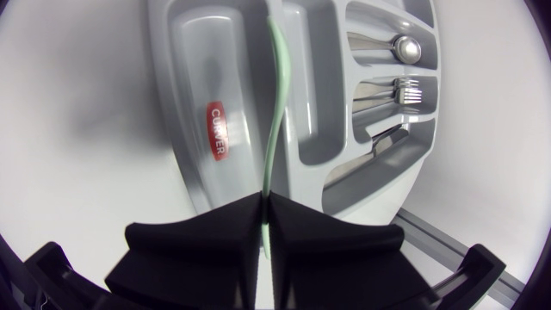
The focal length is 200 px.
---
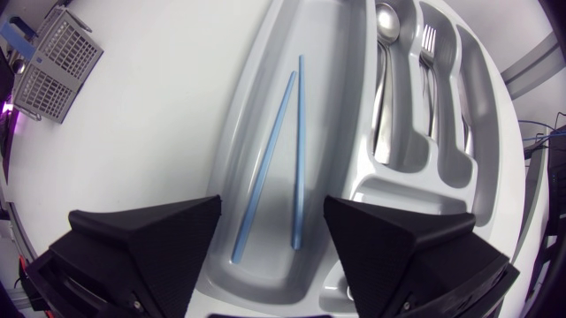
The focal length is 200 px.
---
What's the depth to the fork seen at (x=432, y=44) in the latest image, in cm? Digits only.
17.7
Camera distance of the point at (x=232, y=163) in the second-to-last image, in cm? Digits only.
15.0
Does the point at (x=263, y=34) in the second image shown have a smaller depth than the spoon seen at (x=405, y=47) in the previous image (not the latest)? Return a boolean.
true
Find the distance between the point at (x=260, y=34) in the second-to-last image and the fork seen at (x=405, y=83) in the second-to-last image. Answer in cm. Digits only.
23.8
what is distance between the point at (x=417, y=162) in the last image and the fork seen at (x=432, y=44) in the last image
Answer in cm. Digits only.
18.4
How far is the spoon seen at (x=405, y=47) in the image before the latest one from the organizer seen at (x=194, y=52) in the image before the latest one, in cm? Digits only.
26.6
